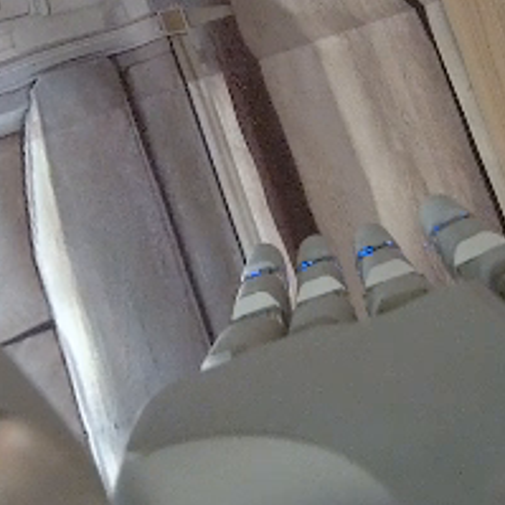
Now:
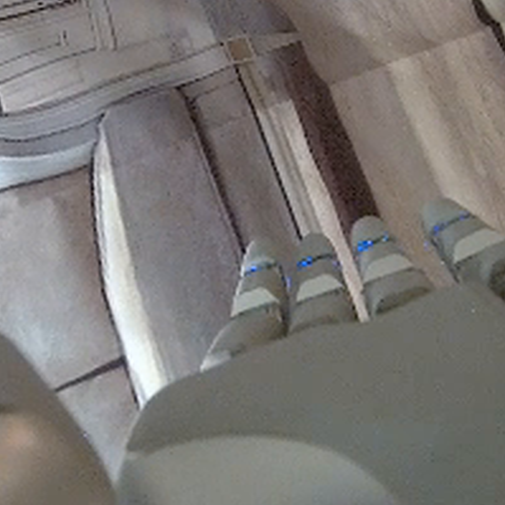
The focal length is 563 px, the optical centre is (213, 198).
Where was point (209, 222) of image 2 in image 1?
[138, 190]
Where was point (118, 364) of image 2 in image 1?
[47, 327]
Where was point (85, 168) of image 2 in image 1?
[15, 135]
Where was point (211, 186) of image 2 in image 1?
[141, 155]
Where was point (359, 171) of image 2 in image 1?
[284, 144]
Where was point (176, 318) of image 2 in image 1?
[105, 283]
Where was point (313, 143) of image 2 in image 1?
[242, 116]
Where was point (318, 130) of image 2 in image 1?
[247, 104]
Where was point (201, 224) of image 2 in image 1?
[131, 192]
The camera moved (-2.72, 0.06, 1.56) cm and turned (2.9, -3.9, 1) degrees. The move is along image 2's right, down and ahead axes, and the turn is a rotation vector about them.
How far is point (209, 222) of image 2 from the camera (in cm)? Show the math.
Match in image 1: (138, 190)
Lens distortion: small
With the camera's turn undone = (138, 190) rotated by (-2.9, 3.9, -1) degrees = (177, 219)
Parallax in x = 177 − 209 = -32 px
Pixels from centre = 177 − 213 = -36 px
Depth = (focal length × move right − pixels from centre × move ahead) / parallax = (563 × (-2.72) − (-36) × 1.56) / (-32) = (-1531.36 − (-56.16)) / (-32) = -1475.2 / (-32) = 46.1 cm
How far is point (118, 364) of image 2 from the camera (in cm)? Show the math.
Match in image 1: (47, 327)
Lens distortion: small, but non-square pixels can throw off triangulation
Estimated depth ≈ 46.2 cm
